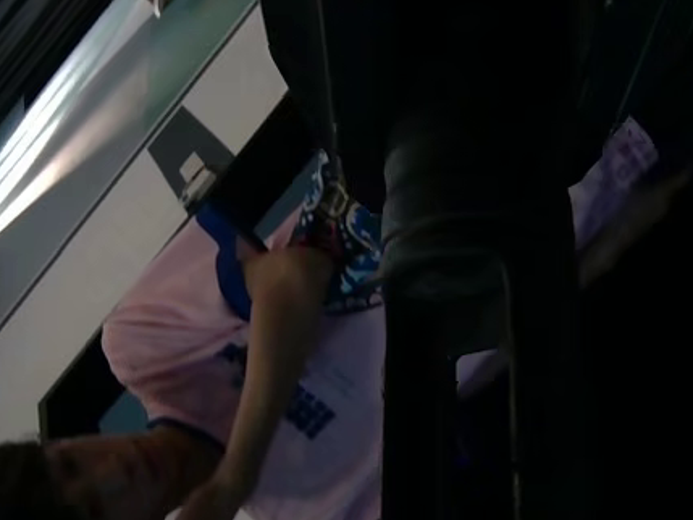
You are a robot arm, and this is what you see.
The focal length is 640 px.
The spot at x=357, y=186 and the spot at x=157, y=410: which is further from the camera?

I'd go with the spot at x=157, y=410.

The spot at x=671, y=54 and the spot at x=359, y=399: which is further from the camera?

I'd go with the spot at x=359, y=399.

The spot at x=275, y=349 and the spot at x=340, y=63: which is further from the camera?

I'd go with the spot at x=275, y=349.

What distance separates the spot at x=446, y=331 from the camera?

That's 2.7 inches.

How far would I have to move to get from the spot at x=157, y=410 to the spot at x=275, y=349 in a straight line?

approx 9.4 inches

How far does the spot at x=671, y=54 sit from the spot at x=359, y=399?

Around 29.9 inches, point to point.

